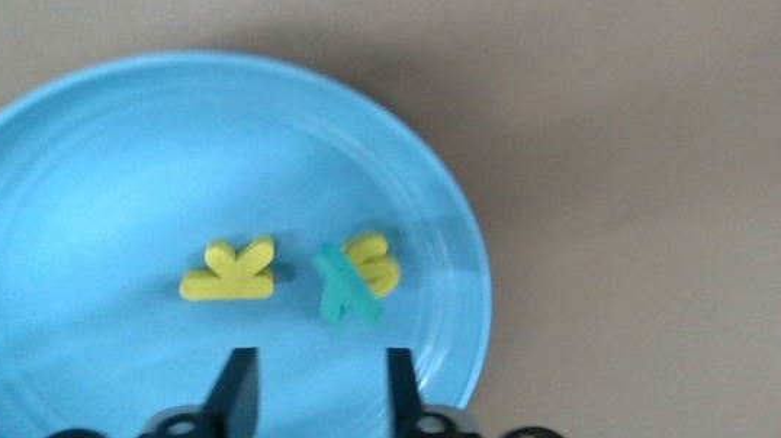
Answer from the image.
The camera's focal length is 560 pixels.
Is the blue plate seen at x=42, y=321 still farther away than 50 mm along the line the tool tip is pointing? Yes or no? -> no
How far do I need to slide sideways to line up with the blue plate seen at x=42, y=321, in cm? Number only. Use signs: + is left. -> 10
